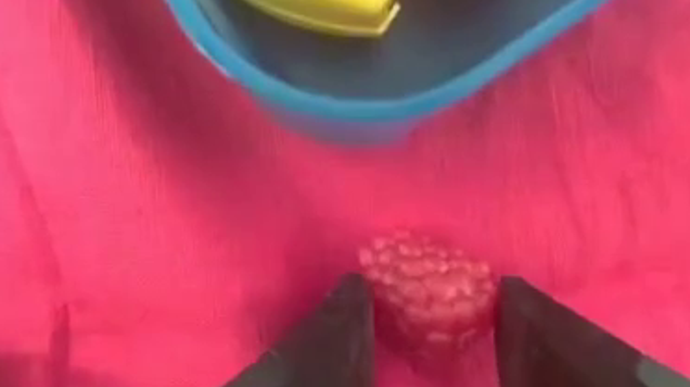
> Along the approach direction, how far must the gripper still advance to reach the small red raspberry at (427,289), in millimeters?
6
